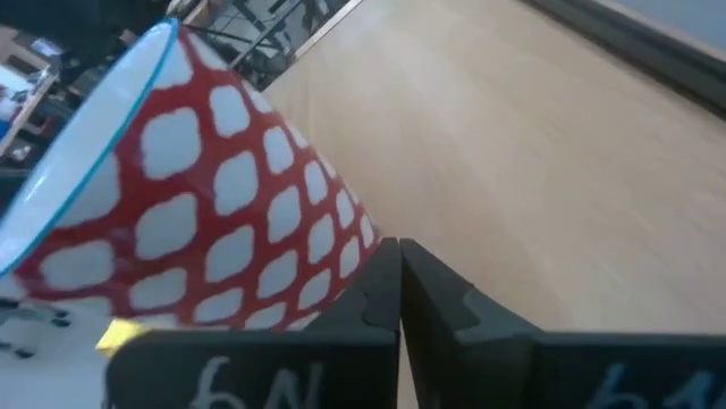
The mug, left of the hand or right of it?
1. left
2. right
1.

Up or down, in the image from the gripper's camera, to point the fingers at the mug?
1. down
2. up
2.

